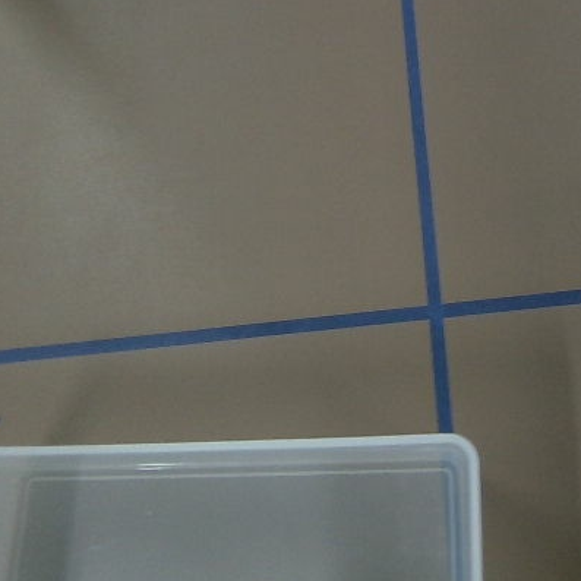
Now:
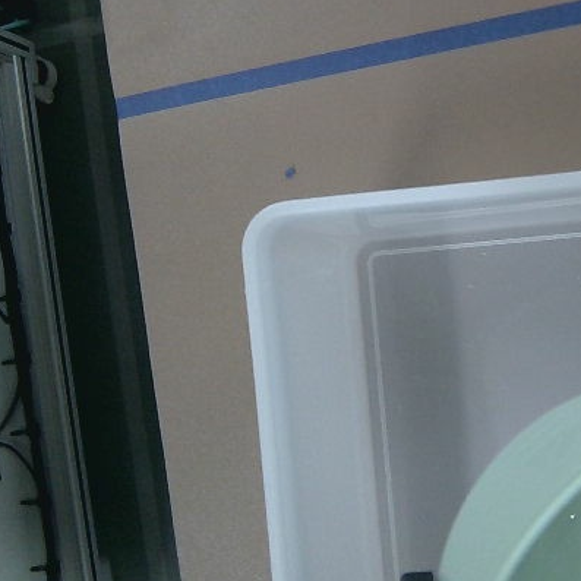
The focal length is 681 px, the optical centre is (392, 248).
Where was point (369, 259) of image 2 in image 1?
[28, 483]
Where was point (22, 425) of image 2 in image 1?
out of view
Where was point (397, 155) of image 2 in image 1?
[60, 416]
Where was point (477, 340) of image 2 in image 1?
[83, 544]
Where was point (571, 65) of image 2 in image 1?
[169, 369]
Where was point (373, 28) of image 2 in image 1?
[63, 335]
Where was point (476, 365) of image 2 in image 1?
[79, 561]
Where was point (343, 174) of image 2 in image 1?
[25, 425]
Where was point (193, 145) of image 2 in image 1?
out of view
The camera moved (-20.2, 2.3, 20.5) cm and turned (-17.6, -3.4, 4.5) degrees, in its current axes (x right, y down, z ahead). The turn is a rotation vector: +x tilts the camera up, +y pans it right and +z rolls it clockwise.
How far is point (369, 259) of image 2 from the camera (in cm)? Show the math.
Match in image 1: (28, 483)
Lens distortion: small
Without the rotation = (28, 483) rotated by (17.6, 3.4, -4.5) degrees = (108, 285)
Parallax in x = 108 − 369 = -261 px
Pixels from centre = 108 − 392 = -284 px
Depth = (focal length × move right − pixels from centre × move ahead) ÷ parallax = (681 × (-20.2) − (-284) × 20.5) ÷ (-261) = (-13756.2 − (-5822)) ÷ (-261) = -7934.2 ÷ (-261) = 30.4 cm
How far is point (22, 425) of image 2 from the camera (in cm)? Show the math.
Match in image 1: out of view, so can't triangulate
Depth ≈ 109.3 cm
